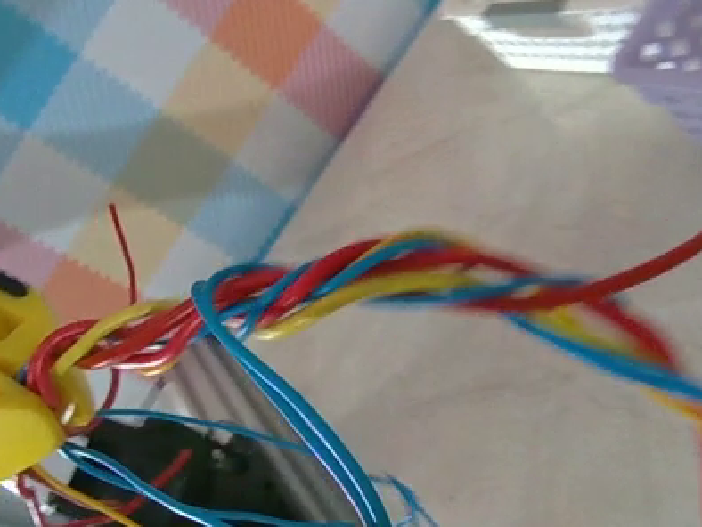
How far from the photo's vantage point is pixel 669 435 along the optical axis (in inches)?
12.92

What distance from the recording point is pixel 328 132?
795mm

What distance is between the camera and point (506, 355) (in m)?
0.431

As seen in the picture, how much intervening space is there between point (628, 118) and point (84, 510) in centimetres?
42.2

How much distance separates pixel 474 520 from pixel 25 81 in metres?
0.550

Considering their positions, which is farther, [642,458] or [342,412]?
[342,412]

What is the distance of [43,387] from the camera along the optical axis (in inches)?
6.47

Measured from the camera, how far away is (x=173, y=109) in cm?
71.8

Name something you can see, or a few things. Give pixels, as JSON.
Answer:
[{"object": "cables", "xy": [401, 280]}]

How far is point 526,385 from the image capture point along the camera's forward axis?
40.9 centimetres

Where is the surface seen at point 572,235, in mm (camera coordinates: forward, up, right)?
(440, 17, 141)

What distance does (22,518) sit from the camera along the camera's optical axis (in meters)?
0.751

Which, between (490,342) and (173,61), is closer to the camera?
(490,342)

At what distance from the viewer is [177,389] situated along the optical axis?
0.752 meters

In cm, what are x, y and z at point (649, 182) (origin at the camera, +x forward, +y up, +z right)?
(41.6, 4.8, 17.9)

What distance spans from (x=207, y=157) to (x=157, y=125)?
0.060m

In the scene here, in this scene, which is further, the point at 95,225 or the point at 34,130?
the point at 95,225

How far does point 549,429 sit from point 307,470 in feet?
0.683
